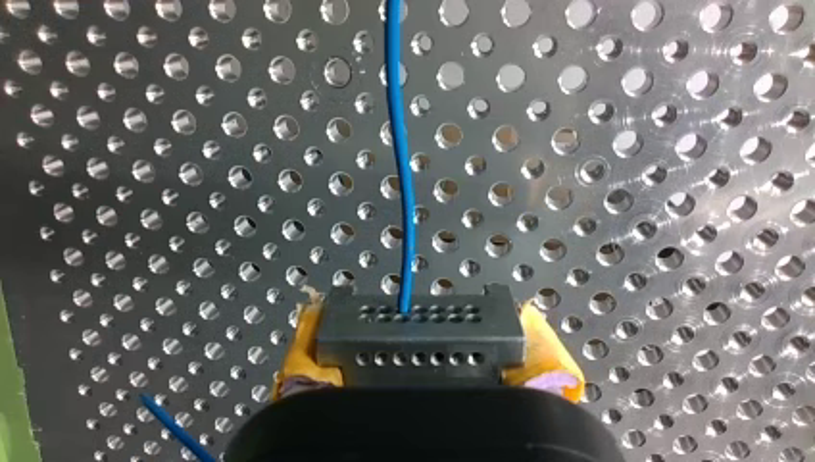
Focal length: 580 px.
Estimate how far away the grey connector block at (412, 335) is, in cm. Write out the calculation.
True size ≈ 4.2 cm
Edges: (318, 335), (521, 335)
Apparent size = 521 - 318 = 203 px
Depth = focal length * true size / apparent size = 580 * 4.2 / 203 = 12.0 cm
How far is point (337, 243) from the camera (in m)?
0.23
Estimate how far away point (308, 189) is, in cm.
22.2
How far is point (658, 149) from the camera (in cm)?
19.5
